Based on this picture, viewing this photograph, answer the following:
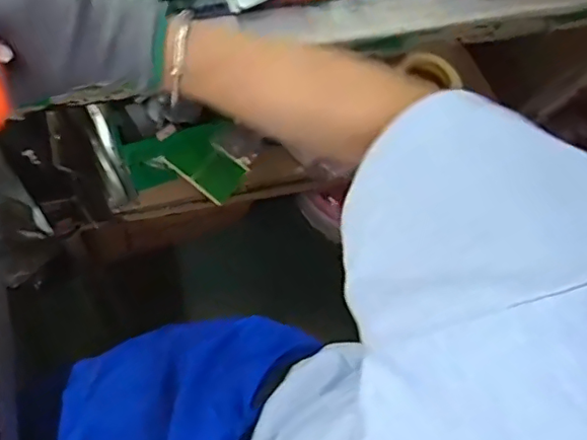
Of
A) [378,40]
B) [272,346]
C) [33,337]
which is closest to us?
[272,346]

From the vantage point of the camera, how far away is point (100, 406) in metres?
0.515

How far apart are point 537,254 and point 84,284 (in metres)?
1.092

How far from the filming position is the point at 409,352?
207 mm

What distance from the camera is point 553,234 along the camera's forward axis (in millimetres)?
215

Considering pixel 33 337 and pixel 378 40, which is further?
pixel 33 337

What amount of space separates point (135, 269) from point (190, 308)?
0.147 meters

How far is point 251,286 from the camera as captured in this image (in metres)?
1.283

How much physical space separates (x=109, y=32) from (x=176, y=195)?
0.596m

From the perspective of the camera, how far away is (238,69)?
0.381 m

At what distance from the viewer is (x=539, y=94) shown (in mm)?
985

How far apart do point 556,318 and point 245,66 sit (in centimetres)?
26.0

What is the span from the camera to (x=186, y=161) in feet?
2.977

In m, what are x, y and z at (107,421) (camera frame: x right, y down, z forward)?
(-0.172, 0.186, 0.512)

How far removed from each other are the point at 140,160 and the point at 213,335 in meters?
0.453

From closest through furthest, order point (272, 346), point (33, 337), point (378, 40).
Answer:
1. point (272, 346)
2. point (378, 40)
3. point (33, 337)

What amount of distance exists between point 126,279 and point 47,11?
3.149 ft

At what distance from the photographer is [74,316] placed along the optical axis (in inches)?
45.25

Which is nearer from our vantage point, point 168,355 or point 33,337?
point 168,355

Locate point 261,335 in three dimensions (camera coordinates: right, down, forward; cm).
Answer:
(-3.3, 10.2, 51.9)

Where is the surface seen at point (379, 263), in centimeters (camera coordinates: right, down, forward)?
(3.7, 1.9, 27.5)

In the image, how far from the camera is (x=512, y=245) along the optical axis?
0.743 ft

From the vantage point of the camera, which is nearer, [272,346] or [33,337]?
[272,346]
